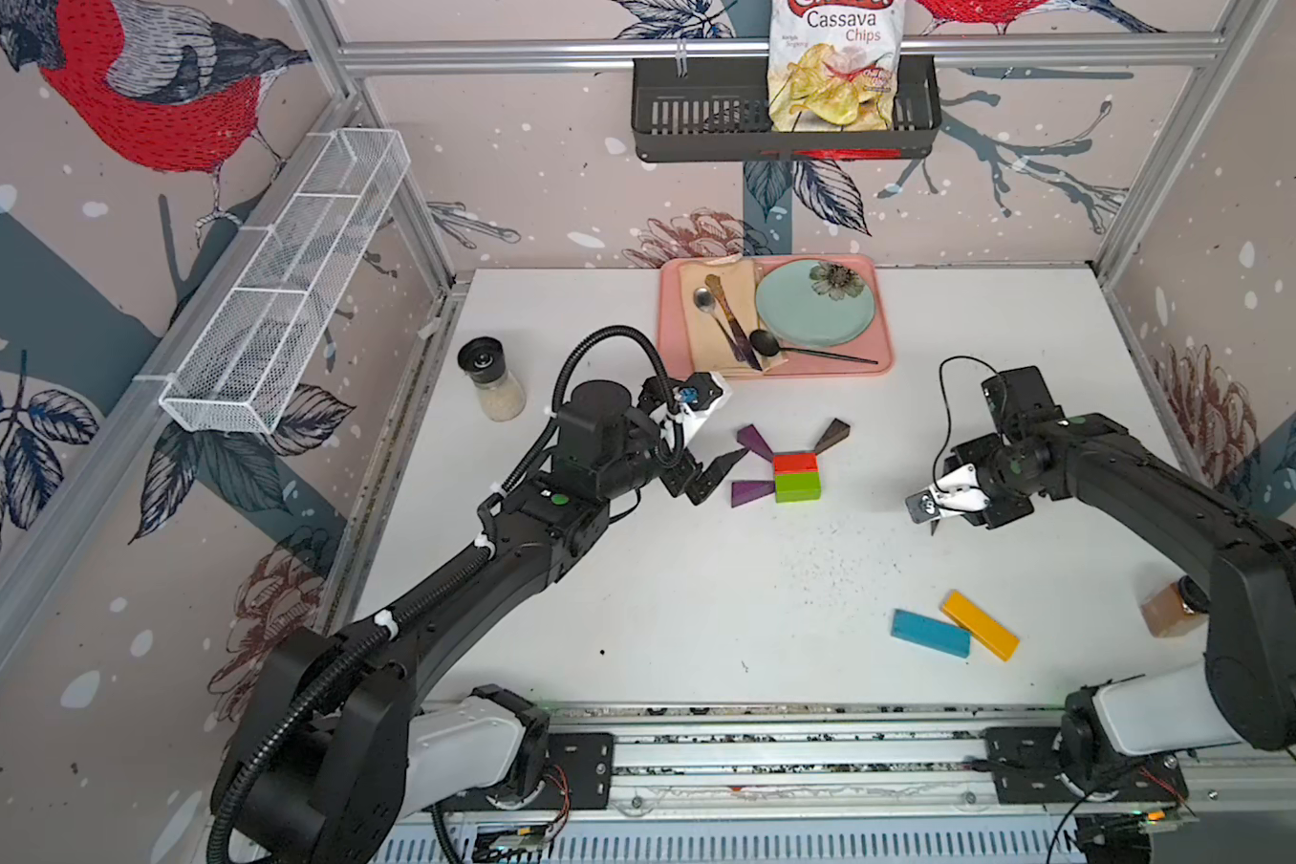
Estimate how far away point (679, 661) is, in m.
0.823
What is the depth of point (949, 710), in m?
0.808
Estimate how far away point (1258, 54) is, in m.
0.914
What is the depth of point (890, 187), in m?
1.158
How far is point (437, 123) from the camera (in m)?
1.046
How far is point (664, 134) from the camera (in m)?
0.945
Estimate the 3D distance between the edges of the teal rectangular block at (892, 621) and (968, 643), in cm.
9.3
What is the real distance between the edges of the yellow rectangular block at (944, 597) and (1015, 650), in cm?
9.6
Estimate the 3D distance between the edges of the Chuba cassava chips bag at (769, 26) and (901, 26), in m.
0.163
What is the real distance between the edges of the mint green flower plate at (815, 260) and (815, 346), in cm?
17.3
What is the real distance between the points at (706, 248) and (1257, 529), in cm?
91.3
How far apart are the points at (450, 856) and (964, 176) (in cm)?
111.0
